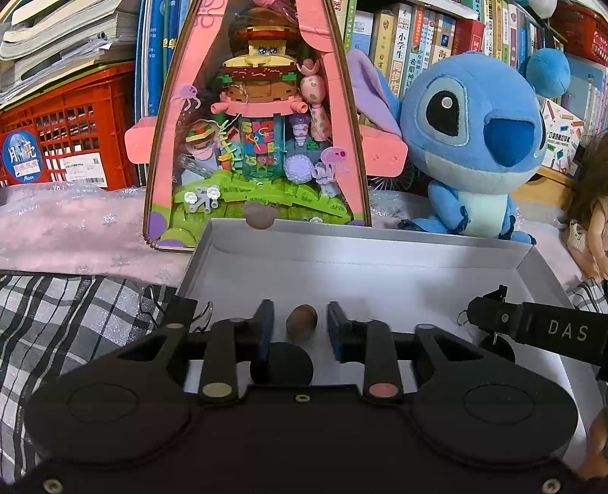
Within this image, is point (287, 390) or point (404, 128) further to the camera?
point (404, 128)

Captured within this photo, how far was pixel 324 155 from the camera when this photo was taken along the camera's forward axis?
174 mm

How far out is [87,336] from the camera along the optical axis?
5.09 inches

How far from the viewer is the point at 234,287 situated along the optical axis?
0.598 feet

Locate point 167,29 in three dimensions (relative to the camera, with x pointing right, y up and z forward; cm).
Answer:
(-12.6, 19.7, 19.0)

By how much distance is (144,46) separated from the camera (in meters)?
0.20

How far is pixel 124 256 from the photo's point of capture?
194 mm

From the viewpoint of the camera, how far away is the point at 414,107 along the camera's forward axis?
0.19 meters

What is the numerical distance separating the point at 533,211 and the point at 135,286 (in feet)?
1.56

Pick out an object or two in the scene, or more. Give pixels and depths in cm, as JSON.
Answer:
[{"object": "white box", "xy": [380, 274], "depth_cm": 20.4}]

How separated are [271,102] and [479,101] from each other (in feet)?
0.48

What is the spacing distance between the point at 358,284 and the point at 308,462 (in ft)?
0.53

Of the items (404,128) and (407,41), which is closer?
(404,128)

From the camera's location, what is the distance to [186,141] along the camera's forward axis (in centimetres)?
17.5

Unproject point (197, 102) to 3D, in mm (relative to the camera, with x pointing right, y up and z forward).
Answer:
(-66, 86, 154)

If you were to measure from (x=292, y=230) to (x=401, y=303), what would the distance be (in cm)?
9.3

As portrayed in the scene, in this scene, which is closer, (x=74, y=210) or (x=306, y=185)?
(x=306, y=185)

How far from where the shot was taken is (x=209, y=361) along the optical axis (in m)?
0.07
